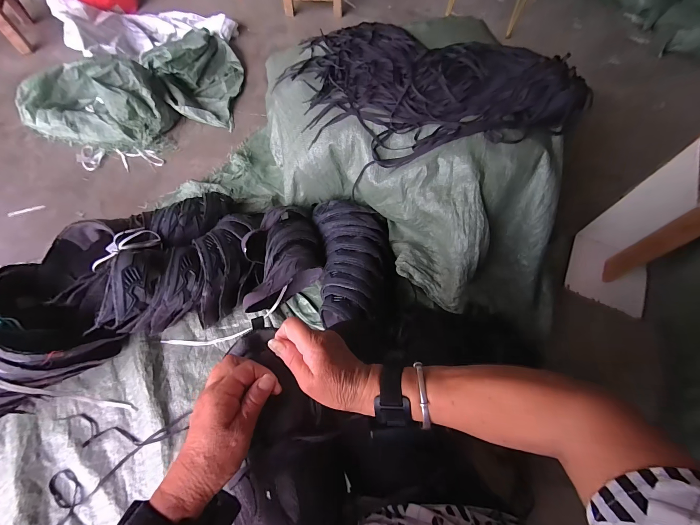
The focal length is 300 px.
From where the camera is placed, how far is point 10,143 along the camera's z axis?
114.7 cm

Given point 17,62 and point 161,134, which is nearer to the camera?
point 161,134

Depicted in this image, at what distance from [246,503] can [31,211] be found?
1224mm

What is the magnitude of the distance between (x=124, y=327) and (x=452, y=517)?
29.86 inches

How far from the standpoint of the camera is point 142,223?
2.605 ft

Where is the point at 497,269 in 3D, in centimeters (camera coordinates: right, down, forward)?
(40.2, 1.9, 82.3)

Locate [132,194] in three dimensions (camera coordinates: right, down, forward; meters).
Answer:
(-0.747, -0.233, 1.039)

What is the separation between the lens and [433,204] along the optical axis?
0.67 meters

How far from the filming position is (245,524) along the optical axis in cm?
33.0

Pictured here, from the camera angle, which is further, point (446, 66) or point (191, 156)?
point (191, 156)

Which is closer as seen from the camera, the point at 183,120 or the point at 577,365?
the point at 577,365

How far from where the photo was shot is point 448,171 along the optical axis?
25.96 inches

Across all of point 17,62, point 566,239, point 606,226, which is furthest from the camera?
point 17,62

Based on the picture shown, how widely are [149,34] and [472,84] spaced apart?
1.62 metres

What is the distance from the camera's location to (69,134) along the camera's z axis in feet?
3.69

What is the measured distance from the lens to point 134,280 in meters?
0.64

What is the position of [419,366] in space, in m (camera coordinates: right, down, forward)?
(0.073, 0.110, 0.318)

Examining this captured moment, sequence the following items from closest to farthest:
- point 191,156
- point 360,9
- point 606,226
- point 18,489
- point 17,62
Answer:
point 18,489
point 606,226
point 191,156
point 17,62
point 360,9

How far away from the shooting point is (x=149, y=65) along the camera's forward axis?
119.9 centimetres

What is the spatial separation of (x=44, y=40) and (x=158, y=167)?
4.528 feet

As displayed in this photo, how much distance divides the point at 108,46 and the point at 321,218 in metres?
1.31

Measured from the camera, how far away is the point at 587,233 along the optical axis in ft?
3.06

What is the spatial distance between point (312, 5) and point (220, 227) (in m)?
1.42
